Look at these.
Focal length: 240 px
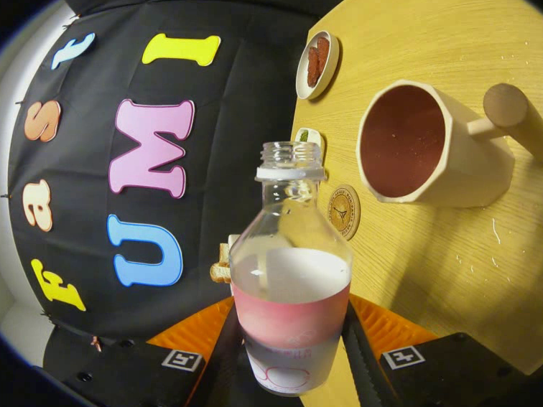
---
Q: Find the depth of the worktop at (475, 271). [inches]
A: 5.1 inches
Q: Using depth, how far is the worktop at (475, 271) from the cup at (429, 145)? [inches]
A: 5.3 inches
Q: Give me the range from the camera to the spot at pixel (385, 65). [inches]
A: 10.4 inches
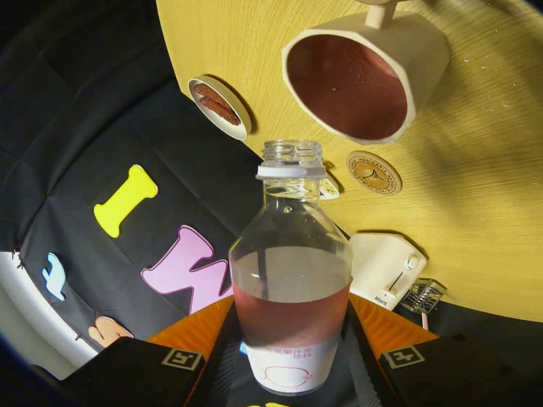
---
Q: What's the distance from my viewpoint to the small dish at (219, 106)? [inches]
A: 20.2 inches
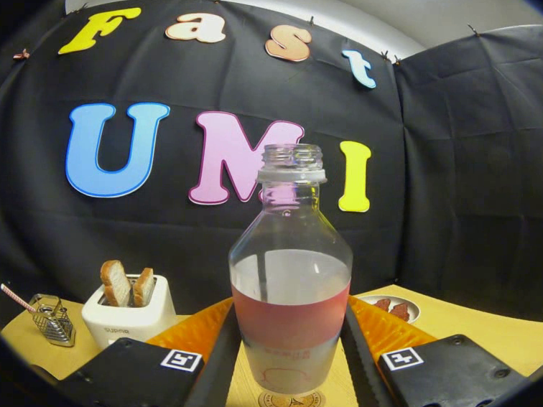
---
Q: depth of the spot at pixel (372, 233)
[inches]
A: 35.0 inches
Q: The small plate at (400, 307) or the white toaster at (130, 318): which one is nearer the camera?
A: the white toaster
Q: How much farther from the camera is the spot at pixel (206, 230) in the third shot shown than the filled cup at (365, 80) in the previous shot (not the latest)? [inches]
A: 18.2 inches
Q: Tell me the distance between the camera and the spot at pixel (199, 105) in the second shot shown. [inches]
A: 23.4 inches
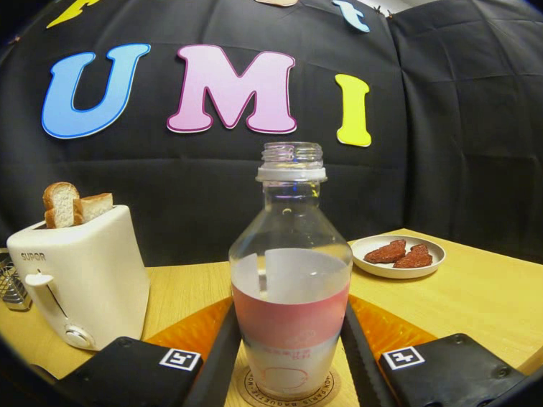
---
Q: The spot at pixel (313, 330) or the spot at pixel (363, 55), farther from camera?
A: the spot at pixel (363, 55)
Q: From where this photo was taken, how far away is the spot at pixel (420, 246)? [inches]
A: 17.4 inches
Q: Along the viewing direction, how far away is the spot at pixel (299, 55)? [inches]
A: 24.3 inches
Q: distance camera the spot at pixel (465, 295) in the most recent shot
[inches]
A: 9.5 inches
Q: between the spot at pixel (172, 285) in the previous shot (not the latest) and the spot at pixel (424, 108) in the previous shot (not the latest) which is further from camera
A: the spot at pixel (424, 108) in the previous shot (not the latest)
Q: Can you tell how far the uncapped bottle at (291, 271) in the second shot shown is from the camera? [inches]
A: 3.7 inches
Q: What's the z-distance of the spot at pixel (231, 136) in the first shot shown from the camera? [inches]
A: 29.1 inches
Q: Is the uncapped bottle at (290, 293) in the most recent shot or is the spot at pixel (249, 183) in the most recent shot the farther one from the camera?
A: the spot at pixel (249, 183) in the most recent shot
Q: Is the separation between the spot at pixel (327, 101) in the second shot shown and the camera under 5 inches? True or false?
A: false
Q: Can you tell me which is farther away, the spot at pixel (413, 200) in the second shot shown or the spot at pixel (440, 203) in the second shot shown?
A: the spot at pixel (413, 200) in the second shot shown
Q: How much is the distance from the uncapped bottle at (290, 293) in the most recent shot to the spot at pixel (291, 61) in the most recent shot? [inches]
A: 29.7 inches
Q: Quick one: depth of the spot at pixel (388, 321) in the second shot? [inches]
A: 3.8 inches
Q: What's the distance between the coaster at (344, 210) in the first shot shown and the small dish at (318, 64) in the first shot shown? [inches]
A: 17.2 inches
